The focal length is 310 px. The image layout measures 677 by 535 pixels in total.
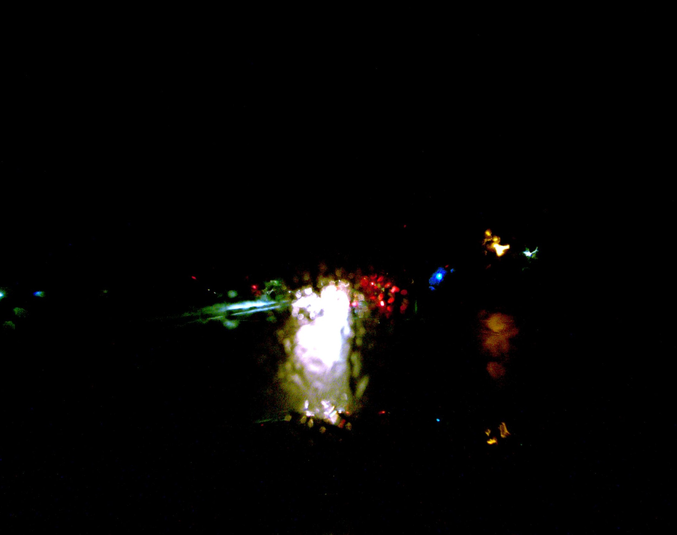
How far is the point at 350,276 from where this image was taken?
12493 millimetres

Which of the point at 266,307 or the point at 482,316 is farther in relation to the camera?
the point at 266,307

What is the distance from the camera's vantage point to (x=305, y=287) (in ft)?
69.4

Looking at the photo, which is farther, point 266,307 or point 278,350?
point 266,307

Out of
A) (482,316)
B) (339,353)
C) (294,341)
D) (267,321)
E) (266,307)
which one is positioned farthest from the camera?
(266,307)

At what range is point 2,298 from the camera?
35.7 meters

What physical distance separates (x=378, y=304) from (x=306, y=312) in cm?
977

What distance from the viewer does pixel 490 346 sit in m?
7.63

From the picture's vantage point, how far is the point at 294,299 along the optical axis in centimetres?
2148

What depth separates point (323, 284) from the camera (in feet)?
70.5

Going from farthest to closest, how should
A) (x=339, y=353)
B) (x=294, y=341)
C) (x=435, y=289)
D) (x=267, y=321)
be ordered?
(x=435, y=289) > (x=267, y=321) > (x=294, y=341) > (x=339, y=353)

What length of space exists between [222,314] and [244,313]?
2.91 meters

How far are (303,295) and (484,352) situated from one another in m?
15.7

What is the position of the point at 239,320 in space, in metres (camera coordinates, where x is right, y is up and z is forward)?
(-5.01, -2.66, 16.10)

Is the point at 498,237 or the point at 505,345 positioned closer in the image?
the point at 505,345

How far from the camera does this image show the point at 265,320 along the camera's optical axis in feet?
53.2

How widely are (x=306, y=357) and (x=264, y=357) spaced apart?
38.1 inches

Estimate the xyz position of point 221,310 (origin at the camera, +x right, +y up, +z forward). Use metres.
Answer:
(-6.92, -2.50, 18.85)

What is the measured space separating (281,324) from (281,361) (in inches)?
294

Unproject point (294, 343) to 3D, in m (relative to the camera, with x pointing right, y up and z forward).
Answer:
(-1.24, -2.11, 8.76)

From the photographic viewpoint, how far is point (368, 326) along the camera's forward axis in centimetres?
1228

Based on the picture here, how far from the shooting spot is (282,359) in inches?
272

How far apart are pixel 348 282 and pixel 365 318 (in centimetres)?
157
